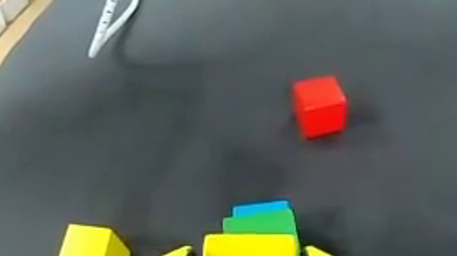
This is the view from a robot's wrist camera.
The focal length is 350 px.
**Question:** In a Cartesian frame with y pointing up over the image, would subtracting the y of the red cube at <321, 103> from the y of the yellow cube at <92, 251> give a positive or negative number?
A: positive
B: negative
**Answer:** B

**Question:** Suppose the frame were flipped horizontally; would the red cube at <321, 103> then be rightward of the yellow cube at <92, 251>?
A: yes
B: no
**Answer:** B

**Question:** Would nudging the camera leftward bring the red cube at <321, 103> closer to the middle of the view?
A: no
B: yes
**Answer:** A

